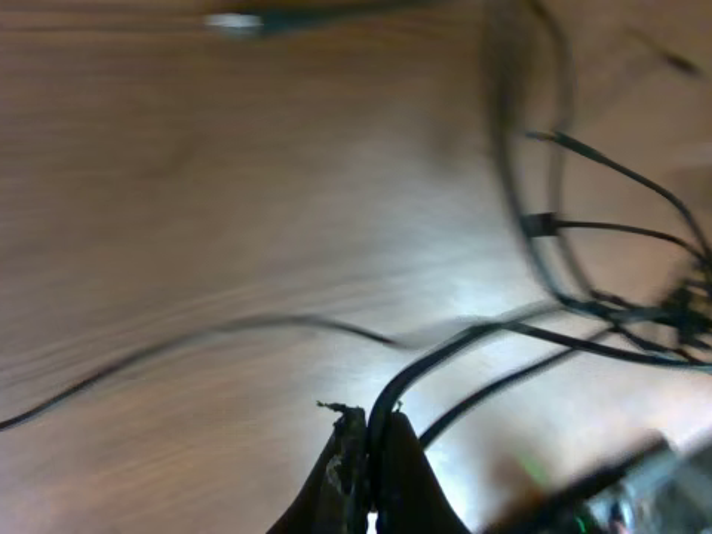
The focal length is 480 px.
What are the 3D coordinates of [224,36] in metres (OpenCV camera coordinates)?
(-0.062, -0.109, 0.231)

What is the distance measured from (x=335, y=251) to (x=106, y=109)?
0.141m

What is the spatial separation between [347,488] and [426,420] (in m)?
0.349

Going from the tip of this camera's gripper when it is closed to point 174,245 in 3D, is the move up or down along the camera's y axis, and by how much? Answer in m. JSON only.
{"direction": "up", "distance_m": 0.045}

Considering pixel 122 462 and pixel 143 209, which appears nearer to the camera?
pixel 143 209

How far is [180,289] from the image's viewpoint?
26.8cm

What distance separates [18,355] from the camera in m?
0.246

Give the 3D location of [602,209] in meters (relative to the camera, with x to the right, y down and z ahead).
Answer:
(0.207, -0.048, 0.391)

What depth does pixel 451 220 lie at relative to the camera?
1.078 ft

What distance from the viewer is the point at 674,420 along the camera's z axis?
0.607 m

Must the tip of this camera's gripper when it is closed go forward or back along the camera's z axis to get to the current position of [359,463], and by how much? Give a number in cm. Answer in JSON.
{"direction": "back", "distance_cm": 2.4}

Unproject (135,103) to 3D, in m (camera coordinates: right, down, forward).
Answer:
(-0.101, -0.075, 0.226)

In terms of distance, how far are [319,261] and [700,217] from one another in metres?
0.405

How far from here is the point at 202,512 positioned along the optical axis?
33.2cm

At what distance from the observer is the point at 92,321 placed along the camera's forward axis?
0.255 metres

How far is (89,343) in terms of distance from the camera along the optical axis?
25.8 centimetres

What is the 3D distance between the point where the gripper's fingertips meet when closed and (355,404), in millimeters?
268

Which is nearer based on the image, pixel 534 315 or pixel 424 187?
pixel 424 187

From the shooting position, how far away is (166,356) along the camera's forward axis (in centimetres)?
27.9

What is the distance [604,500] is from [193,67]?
2.013 feet

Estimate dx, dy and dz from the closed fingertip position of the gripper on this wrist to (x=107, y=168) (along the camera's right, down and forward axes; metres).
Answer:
(-0.121, -0.080, 0.137)

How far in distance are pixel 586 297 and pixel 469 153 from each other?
0.204 meters

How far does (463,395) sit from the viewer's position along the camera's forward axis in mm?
403

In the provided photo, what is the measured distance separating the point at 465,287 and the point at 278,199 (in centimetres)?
16.0

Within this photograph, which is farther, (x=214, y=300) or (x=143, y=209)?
(x=214, y=300)

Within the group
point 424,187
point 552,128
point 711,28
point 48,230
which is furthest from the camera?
point 711,28

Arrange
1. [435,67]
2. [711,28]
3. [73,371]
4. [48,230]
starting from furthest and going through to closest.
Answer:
[711,28], [435,67], [73,371], [48,230]
